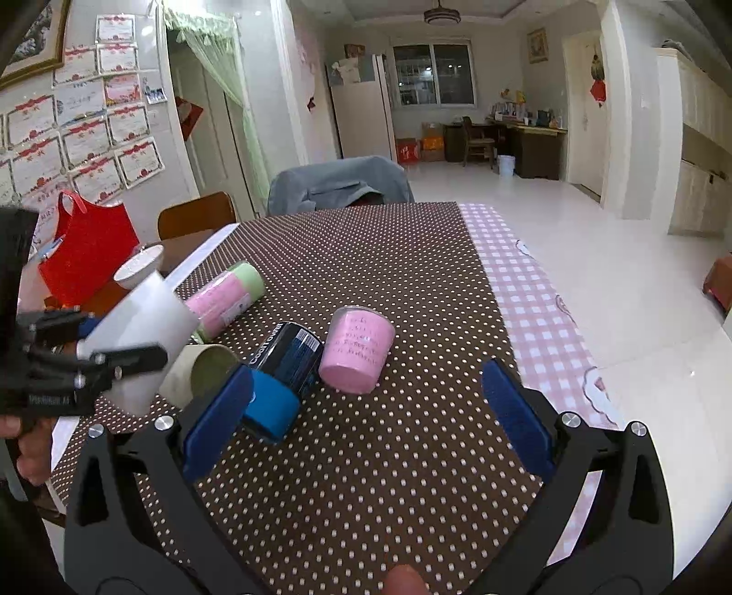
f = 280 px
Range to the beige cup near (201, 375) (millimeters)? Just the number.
233

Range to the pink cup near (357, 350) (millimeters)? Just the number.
244

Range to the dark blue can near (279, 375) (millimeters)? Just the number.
226

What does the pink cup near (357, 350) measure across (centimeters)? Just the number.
5.9

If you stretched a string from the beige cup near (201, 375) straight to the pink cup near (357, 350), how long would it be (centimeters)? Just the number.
15.8

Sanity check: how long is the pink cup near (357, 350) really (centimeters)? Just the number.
8.6

